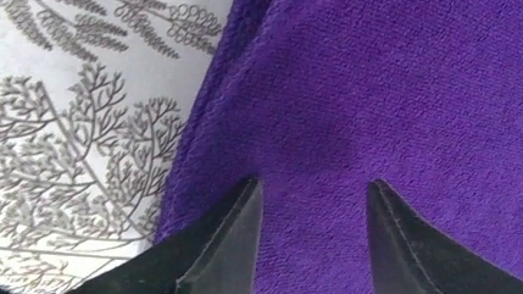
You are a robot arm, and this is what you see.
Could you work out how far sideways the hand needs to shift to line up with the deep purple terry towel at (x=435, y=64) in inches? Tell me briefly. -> 1.5 inches right, approximately.
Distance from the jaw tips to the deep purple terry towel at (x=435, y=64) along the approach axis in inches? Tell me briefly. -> It's 1.5 inches.
